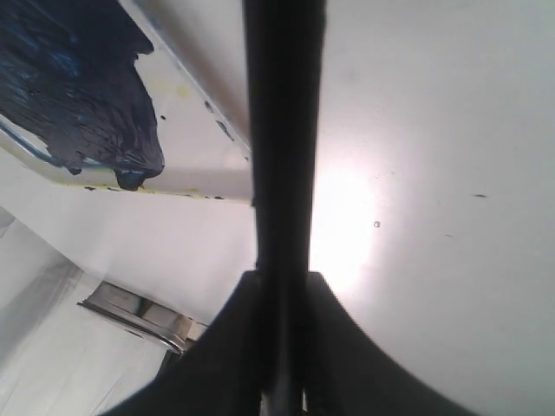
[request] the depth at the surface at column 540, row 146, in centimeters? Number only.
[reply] 13.9
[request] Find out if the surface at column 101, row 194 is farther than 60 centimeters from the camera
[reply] No
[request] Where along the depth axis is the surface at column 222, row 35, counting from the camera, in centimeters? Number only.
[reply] 15.6
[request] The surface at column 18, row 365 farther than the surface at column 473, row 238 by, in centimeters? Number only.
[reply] 71.6
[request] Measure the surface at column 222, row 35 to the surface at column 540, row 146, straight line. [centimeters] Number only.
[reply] 11.4
